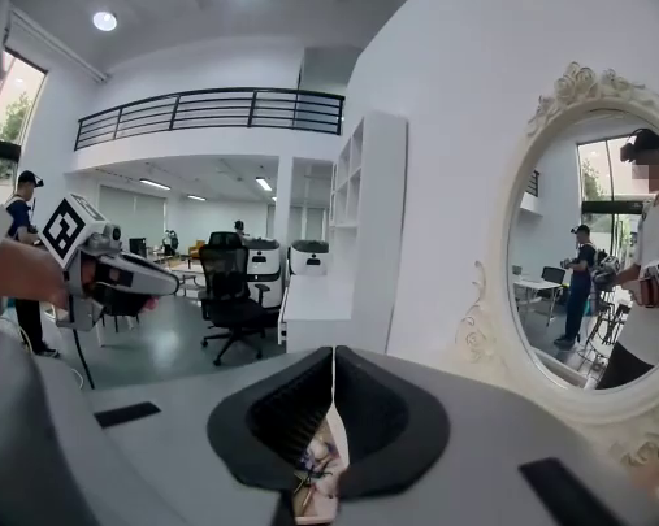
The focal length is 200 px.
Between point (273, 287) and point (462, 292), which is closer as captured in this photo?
point (462, 292)

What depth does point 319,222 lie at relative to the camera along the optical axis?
212.44 inches

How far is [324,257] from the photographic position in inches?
95.85

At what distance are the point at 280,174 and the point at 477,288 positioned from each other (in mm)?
3178

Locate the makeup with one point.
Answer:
[317, 460]

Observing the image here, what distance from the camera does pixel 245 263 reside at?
2137mm

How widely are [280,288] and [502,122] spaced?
250.6 centimetres

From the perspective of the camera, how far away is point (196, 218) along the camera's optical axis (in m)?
5.14

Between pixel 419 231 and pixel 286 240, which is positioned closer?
pixel 419 231

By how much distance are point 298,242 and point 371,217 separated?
1.67 meters

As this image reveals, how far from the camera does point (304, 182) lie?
4.27 meters

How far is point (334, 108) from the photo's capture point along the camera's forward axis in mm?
3092

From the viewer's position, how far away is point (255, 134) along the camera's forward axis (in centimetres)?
285.8

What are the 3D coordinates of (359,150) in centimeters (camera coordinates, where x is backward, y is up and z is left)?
(-119.3, 75.5, -19.6)

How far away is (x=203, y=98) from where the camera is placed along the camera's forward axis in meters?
2.75

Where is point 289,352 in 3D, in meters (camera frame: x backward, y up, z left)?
(-1.066, -0.511, 0.230)

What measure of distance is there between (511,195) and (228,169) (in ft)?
15.71

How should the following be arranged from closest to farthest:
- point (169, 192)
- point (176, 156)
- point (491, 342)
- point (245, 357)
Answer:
point (491, 342)
point (245, 357)
point (176, 156)
point (169, 192)
